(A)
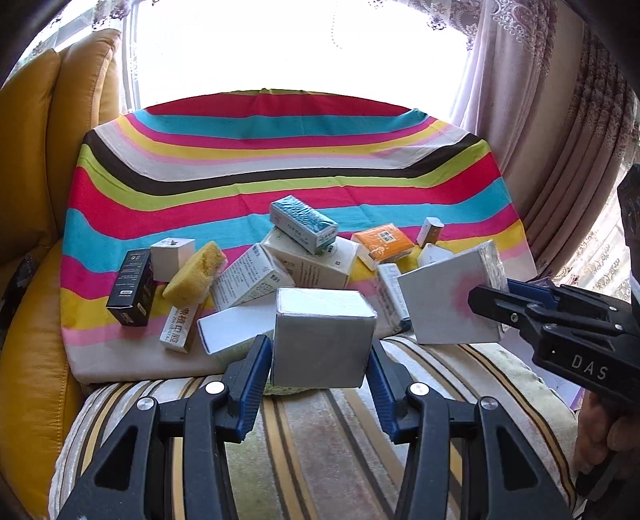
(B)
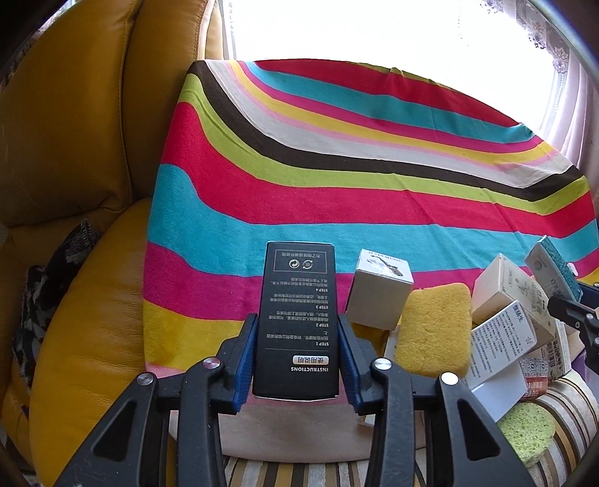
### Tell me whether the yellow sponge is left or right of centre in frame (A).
left

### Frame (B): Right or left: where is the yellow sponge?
right

